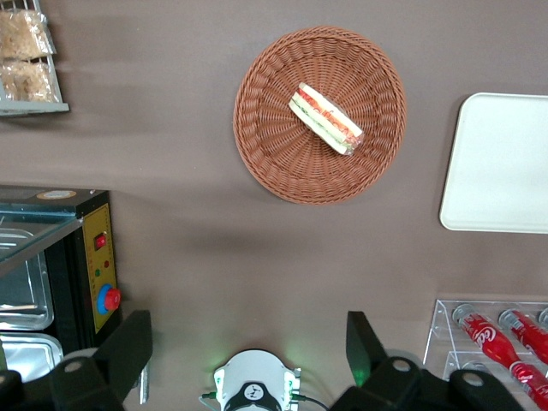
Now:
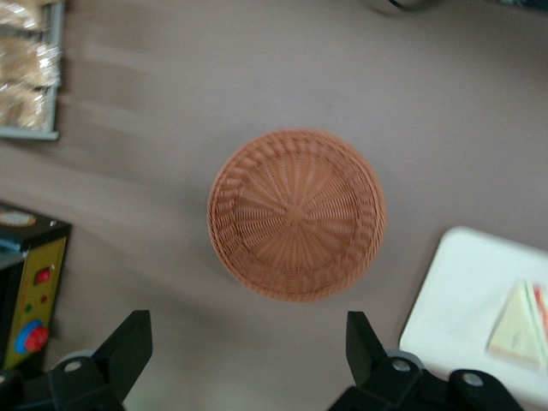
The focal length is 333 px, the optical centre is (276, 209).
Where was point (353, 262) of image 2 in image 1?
[382, 151]
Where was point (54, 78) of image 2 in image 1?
[48, 45]
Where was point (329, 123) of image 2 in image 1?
[328, 20]
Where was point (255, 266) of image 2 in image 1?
[291, 181]
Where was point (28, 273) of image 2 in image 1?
[88, 239]
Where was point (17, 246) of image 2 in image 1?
[72, 213]
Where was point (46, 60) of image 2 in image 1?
[35, 27]
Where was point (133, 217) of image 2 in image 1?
[163, 168]
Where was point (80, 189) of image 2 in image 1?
[106, 154]
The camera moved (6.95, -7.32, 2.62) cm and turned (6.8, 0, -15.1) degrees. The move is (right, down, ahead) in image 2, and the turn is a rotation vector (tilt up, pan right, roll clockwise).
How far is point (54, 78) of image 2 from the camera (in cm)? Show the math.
Same point in image 1: (48, 45)
Lens distortion: small
Corrected for the turn = (48, 45) rotated by (-6.8, 0, 15.1) degrees = (104, 42)
Shift in x = 104 − 54 = 50 px
Pixels from centre = 104 − 276 = -172 px
Depth = (focal length × move right − pixels from centre × move ahead) ÷ shift = (333 × 6.95 − (-172) × 2.62) ÷ 50 = (2314.35 − (-450.64)) ÷ 50 = 2764.99 ÷ 50 = 55.3 cm
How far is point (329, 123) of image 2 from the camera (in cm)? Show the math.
Same point in image 1: (328, 20)
Lens distortion: small
Corrected for the turn = (328, 20) rotated by (-6.8, 0, 15.1) degrees = (365, 87)
Shift in x = 365 − 329 = 36 px
Pixels from centre = 365 − 276 = 89 px
Depth = (focal length × move right − pixels from centre × move ahead) ÷ shift = (333 × 6.95 − 89 × 2.62) ÷ 36 = (2314.35 − 233.18) ÷ 36 = 2081.17 ÷ 36 = 57.8 cm
